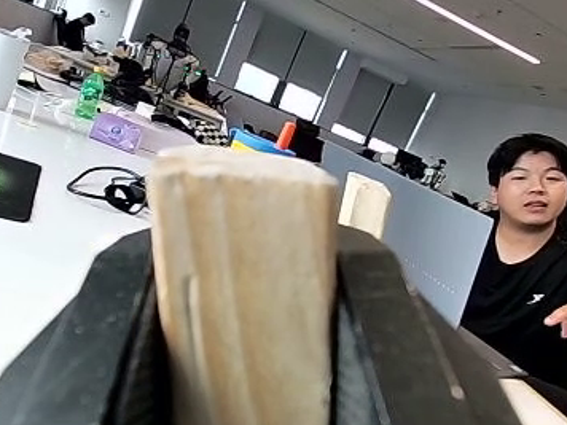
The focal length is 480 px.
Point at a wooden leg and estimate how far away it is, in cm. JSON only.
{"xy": [242, 220], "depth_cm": 6.4}
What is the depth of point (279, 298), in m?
0.066
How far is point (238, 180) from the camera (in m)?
0.064
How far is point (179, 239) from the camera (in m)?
0.065
